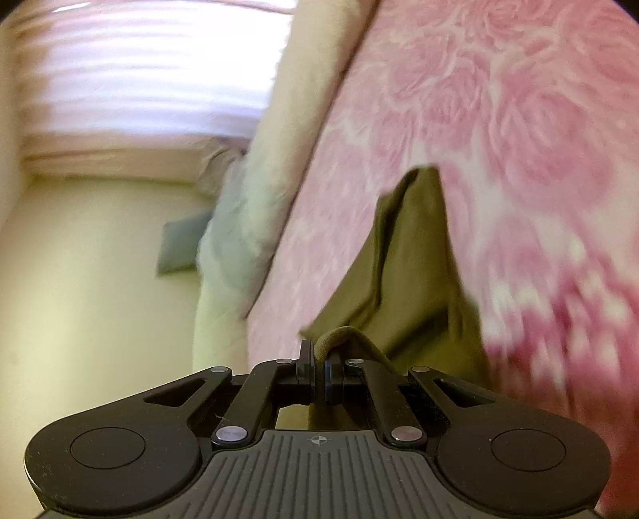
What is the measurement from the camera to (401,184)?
0.300 metres

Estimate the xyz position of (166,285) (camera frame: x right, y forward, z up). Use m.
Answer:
(-0.881, 1.554, -0.044)

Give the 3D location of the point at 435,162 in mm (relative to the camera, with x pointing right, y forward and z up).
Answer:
(117, 274, 118)

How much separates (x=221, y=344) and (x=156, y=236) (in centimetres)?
89.3

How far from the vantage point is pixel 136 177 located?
1.816 m

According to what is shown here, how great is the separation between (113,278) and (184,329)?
54.8 cm

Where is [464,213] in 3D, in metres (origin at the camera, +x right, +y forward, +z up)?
(0.125, 0.236, 0.056)

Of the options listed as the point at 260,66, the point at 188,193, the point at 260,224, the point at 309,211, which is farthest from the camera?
the point at 188,193

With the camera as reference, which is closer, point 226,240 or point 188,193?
point 226,240

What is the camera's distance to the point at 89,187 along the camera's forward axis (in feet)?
5.344

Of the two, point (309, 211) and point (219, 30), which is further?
point (219, 30)

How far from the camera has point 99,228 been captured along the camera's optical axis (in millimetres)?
1533

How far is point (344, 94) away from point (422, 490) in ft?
2.064

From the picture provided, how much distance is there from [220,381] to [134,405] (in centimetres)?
2.7

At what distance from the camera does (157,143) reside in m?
1.640

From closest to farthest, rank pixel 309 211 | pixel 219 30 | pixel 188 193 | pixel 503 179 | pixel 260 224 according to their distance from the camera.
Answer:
pixel 503 179, pixel 309 211, pixel 260 224, pixel 219 30, pixel 188 193

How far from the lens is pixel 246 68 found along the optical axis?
4.432ft

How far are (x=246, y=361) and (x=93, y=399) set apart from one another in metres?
0.861

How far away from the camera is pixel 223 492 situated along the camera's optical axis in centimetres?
3.9

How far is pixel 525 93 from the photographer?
0.160 meters

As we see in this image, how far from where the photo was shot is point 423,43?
0.281 metres

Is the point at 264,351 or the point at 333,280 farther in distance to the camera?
the point at 264,351

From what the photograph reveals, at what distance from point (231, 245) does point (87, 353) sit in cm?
102.6
